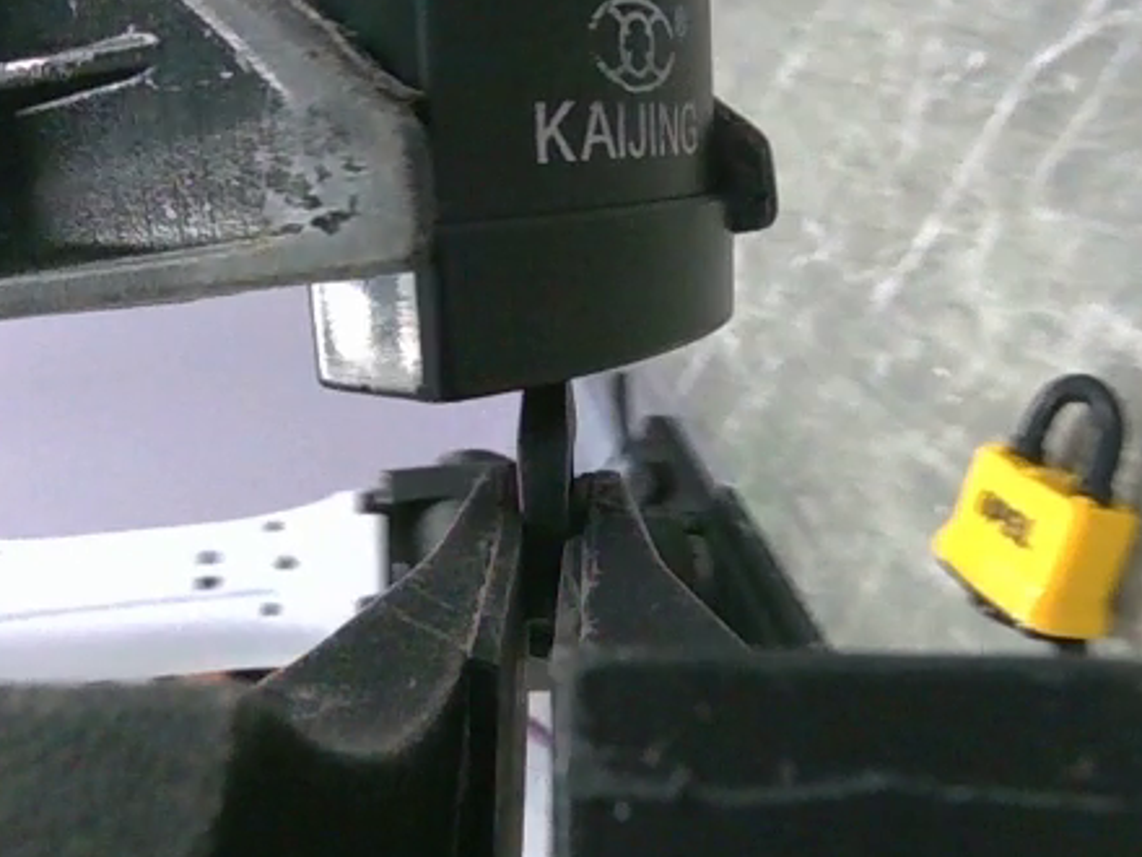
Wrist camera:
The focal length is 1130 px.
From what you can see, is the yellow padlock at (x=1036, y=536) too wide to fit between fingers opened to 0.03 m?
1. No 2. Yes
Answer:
2. Yes
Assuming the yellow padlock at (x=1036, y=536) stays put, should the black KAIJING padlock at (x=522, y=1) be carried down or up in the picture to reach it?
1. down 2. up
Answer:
1. down
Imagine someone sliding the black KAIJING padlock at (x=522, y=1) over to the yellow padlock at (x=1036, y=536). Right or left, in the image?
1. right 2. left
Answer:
1. right
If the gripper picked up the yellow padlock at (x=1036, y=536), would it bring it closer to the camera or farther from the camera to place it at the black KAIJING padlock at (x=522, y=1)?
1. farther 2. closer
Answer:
2. closer
